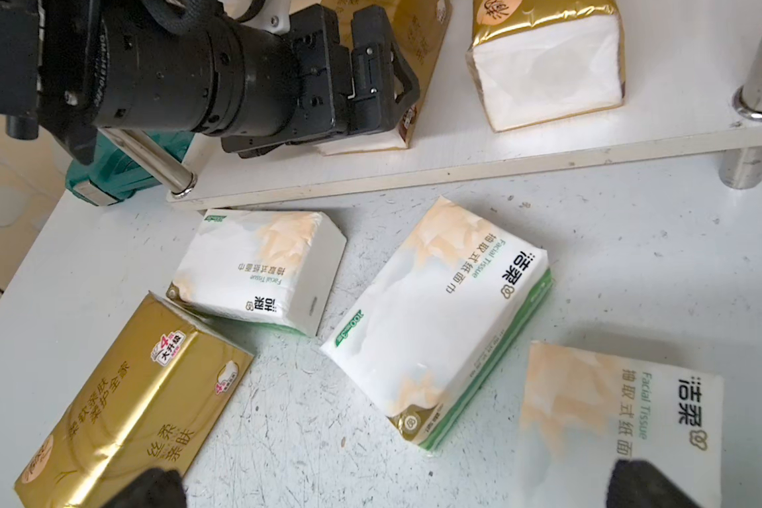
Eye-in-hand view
In top-left-origin pixel coordinates, is the y of the gold tissue pack located at <140, 419> minus the y of the white tissue pack located at <259, 264> negative or positive?
Options: positive | negative
positive
Between the claim that the gold tissue pack located at <140, 419> is further left than the white tissue pack located at <259, 264> and the claim that the white tissue pack located at <259, 264> is further left than the gold tissue pack located at <140, 419>, which is correct, the first claim or the second claim?
Options: the first claim | the second claim
the first claim
If the wrist camera rolled 180 degrees about its lens axis, on which side of the gold tissue pack located at <140, 419> would the white tissue pack located at <259, 264> appear, left or right?
Options: right | left
left
